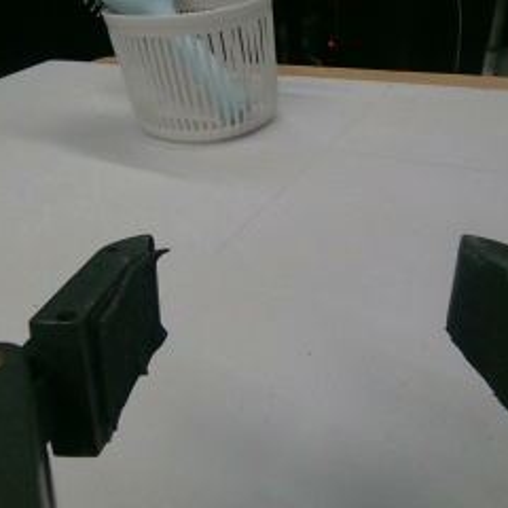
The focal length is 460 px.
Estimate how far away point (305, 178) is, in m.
0.297
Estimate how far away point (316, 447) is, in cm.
15.3
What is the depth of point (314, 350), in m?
0.185
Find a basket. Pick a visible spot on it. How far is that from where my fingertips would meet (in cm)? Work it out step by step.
Where the fingertips would meet: pixel (304, 280), depth ≈ 11.2 cm
Basket: pixel (197, 66), depth ≈ 31.6 cm
Ahead = object depth - fingertip depth = 31.6 - 11.2 = 20.4 cm
Right of the fingertips ≈ -5.7 cm
Down from the fingertips ≈ -13.5 cm
Straight-line distance = sqrt(ahead^2 + right^2 + down^2) = sqrt(20.4^2 + (-5.7)^2 + (-13.5)^2) = 25.1 cm
